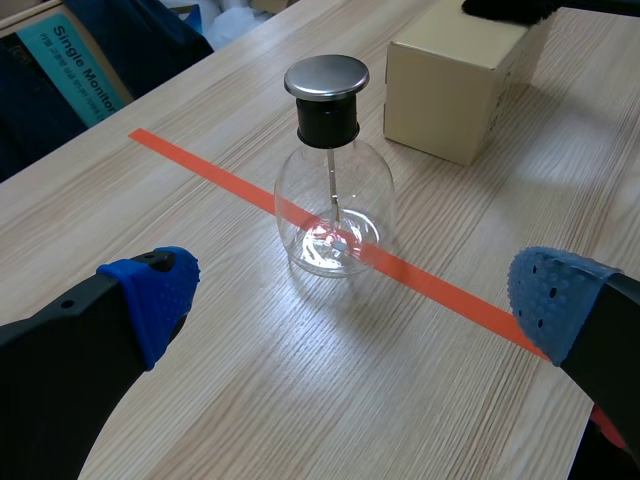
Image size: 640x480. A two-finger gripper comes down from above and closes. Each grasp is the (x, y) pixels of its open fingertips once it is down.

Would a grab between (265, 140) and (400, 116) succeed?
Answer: Yes

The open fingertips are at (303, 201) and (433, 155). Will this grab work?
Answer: No

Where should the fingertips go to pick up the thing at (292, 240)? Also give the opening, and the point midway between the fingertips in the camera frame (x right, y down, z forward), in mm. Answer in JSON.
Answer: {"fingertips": [[267, 120], [386, 137]], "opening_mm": 78, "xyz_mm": [1, -74, 241]}

